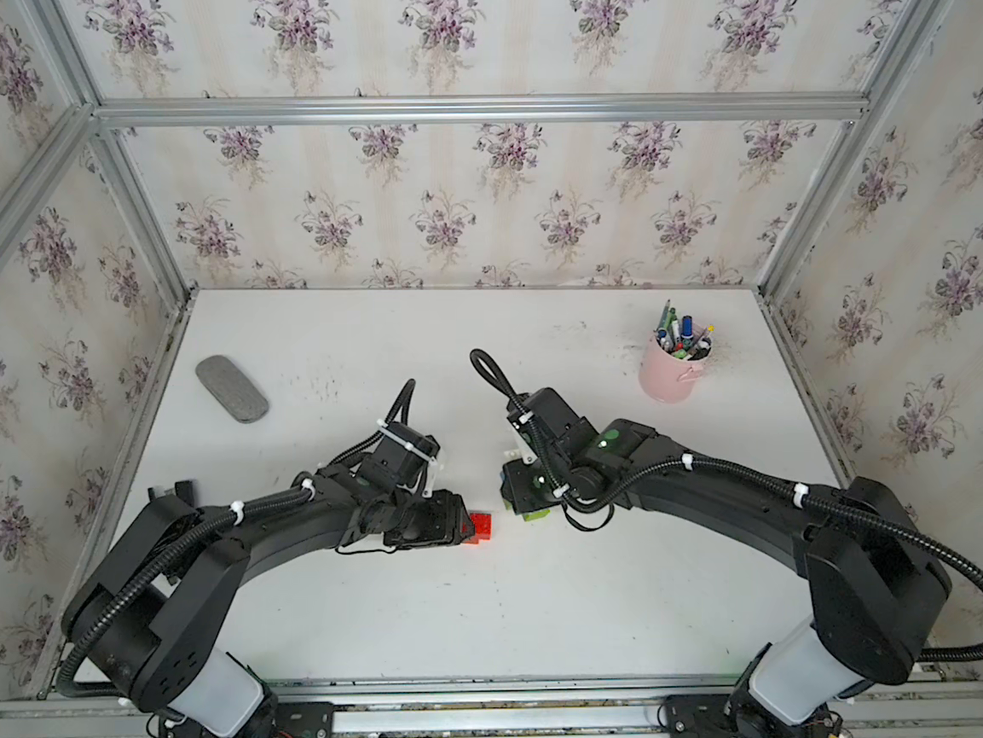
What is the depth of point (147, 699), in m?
0.438
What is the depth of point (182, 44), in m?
0.899
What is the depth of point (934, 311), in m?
0.880
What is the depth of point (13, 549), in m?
0.804
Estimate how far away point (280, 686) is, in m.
0.802
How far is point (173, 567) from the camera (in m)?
0.430
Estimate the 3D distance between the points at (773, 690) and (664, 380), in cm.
47.9
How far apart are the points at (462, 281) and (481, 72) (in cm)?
41.6
